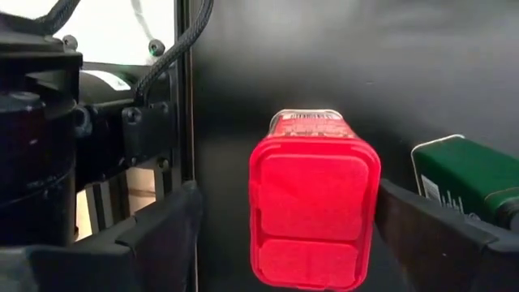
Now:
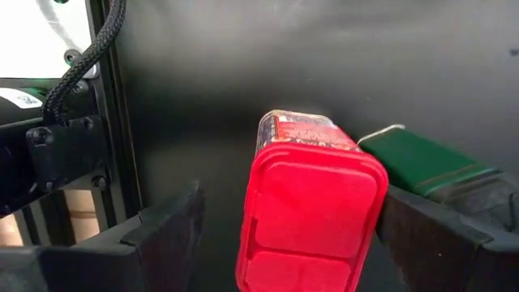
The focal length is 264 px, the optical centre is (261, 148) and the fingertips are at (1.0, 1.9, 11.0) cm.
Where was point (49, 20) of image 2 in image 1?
[136, 12]
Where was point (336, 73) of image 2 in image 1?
[394, 80]
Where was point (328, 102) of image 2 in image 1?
[384, 108]
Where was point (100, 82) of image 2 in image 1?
[176, 71]
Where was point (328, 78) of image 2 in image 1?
[386, 84]
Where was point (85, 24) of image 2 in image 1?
[170, 17]
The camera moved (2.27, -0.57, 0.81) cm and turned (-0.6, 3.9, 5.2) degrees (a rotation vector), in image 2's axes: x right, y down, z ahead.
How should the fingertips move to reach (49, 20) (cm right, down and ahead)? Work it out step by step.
In image 1: (136, 12)
Lens distortion: small
Without the rotation = (136, 12) rotated by (0.6, -3.9, -5.2) degrees = (100, 17)
Disparity in x = 100 − 49 = 51 px
Pixels from centre = 100 − 261 = -161 px
Depth = (focal length × move right − pixels from centre × move ahead) ÷ disparity = (264 × 2.27 − (-161) × 0.81) ÷ 51 = (599.28 − (-130.41)) ÷ 51 = 729.69 ÷ 51 = 14.3 cm
Right of the camera ≈ -11.7 cm
Down from the camera ≈ -7.1 cm
Offset = (right, down, depth) − fingertips = (-11.7, -7.1, 14.3) − (1.0, 1.9, 11.0) = (-12.7, -9.0, 3.3) cm
Between the fingers? no
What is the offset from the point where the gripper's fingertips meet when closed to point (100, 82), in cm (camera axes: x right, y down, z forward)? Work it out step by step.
In image 1: (176, 71)
Lens distortion: small
Without the rotation = (176, 71) rotated by (0.6, -3.9, -5.2) degrees = (148, 75)
Disparity in x = 148 − 100 = 48 px
Pixels from centre = 148 − 261 = -113 px
Depth = (focal length × move right − pixels from centre × move ahead) ÷ disparity = (264 × 2.27 − (-113) × 0.81) ÷ 48 = (599.28 − (-91.53)) ÷ 48 = 690.81 ÷ 48 = 14.4 cm
Right of the camera ≈ -8.9 cm
Down from the camera ≈ -3.7 cm
Offset = (right, down, depth) − fingertips = (-8.9, -3.7, 14.4) − (1.0, 1.9, 11.0) = (-9.9, -5.6, 3.4) cm
Between the fingers? no
